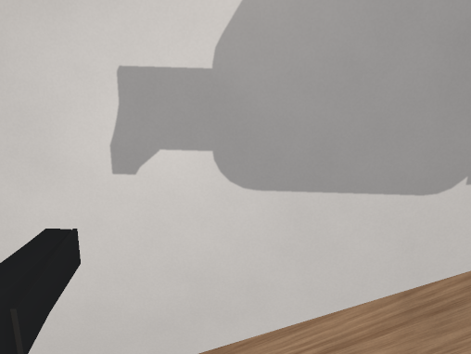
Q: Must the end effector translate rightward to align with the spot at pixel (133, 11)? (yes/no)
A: No
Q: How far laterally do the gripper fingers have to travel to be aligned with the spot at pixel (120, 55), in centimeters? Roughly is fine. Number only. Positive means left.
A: +5
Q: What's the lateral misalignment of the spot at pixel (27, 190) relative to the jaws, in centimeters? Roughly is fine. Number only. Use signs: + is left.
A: +8
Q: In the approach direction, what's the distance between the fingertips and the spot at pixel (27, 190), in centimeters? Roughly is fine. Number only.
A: 3
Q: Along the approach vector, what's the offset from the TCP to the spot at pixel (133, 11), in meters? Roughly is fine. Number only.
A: 0.03
